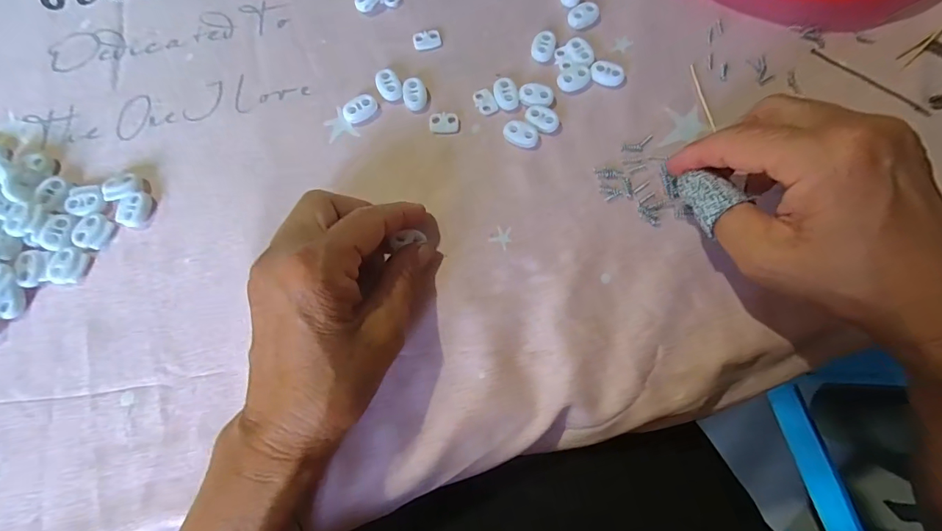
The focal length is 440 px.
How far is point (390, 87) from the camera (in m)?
0.28
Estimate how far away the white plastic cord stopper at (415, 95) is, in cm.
28.3
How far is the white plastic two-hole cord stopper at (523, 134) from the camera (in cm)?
27.5
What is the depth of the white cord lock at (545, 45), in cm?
29.2
